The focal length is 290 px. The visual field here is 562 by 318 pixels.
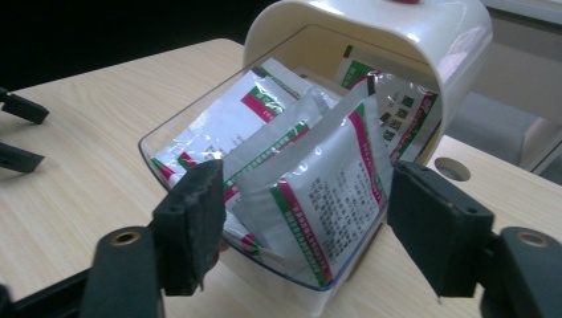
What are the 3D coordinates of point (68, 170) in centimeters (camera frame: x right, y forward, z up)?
(-23.6, 31.8, -1.2)

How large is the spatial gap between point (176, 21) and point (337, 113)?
3.581 ft

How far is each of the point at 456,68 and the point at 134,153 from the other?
13.31 inches

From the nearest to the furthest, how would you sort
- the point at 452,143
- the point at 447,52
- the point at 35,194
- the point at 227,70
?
the point at 447,52 < the point at 35,194 < the point at 452,143 < the point at 227,70

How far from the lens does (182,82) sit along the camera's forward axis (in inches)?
19.12

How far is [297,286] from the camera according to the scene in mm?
115

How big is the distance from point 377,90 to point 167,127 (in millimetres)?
141

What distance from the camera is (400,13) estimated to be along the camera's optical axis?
148mm

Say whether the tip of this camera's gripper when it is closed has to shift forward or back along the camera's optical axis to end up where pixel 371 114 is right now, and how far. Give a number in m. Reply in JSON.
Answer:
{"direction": "forward", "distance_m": 0.025}

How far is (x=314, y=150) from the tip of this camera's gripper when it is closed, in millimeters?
13

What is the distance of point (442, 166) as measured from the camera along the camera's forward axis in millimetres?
413

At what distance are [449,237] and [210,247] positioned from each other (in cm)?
6.2

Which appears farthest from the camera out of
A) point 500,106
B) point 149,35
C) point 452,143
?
point 500,106

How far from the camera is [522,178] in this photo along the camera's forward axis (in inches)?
15.94

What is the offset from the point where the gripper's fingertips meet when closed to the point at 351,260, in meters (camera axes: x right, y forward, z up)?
(0.025, 0.022, -0.039)

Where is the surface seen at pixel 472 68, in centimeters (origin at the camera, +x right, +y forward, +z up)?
(12.3, 18.1, 5.8)

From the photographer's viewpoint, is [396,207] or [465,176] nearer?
[396,207]

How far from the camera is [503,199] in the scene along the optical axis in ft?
1.203

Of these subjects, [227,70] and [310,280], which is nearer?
[310,280]

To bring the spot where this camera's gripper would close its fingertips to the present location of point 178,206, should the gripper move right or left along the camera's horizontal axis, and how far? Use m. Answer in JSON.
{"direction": "left", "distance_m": 0.033}

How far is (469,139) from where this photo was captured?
160.7 cm

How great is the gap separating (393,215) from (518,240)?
3.7cm

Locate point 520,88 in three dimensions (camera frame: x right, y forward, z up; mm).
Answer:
(1041, 1235, 311)

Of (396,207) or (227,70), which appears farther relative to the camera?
(227,70)

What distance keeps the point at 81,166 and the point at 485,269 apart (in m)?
0.376

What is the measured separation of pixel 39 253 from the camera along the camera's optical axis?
0.245 m

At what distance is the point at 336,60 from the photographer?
0.710 feet
